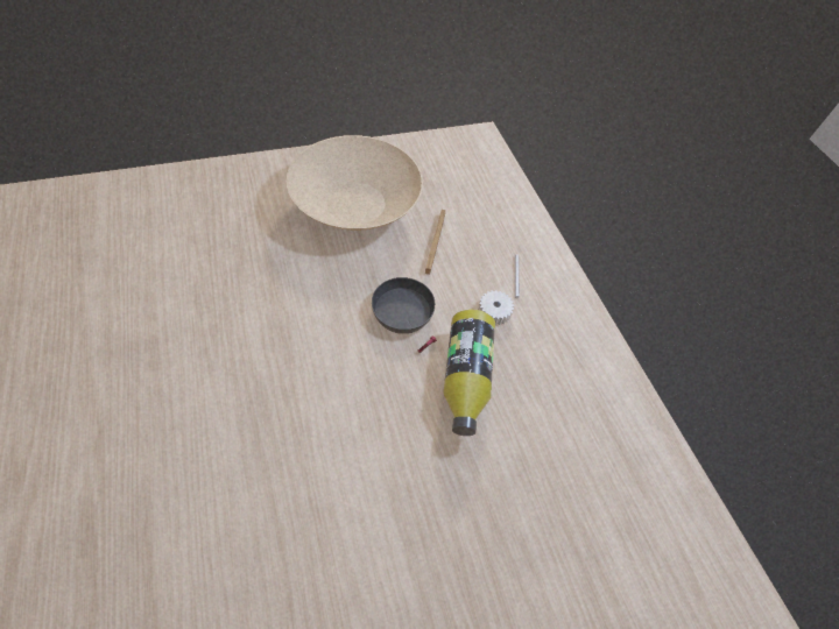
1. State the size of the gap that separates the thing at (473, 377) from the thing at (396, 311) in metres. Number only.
0.029
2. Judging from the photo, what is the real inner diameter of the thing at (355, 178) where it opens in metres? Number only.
0.213
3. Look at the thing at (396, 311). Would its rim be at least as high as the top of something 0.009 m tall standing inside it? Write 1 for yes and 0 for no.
1
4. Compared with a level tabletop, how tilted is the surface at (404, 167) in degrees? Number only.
48
